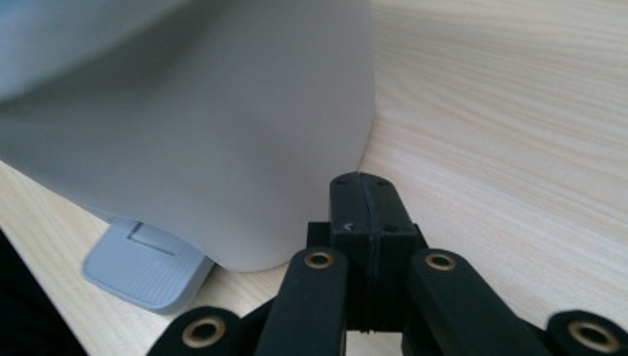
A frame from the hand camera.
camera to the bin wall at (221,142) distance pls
11.6 centimeters
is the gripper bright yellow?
No, it's black.
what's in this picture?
A black robot gripper is next to a smooth grey container, possibly a pedal bin, on a light wood-grain surface.
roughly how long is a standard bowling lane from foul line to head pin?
It's 60 feet, or about 18.3 metres.
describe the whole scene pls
A smooth, curved grey object that looks like a bin fills the upper left, with a ribbed blue-grey tab sticking out at its base. It sits on a pale wood-grain surface, with a dark area in the bottom-left corner. A black gripper with brass-coloured rings at its joints reaches in from the bottom.
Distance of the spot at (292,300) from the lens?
6.1 centimeters
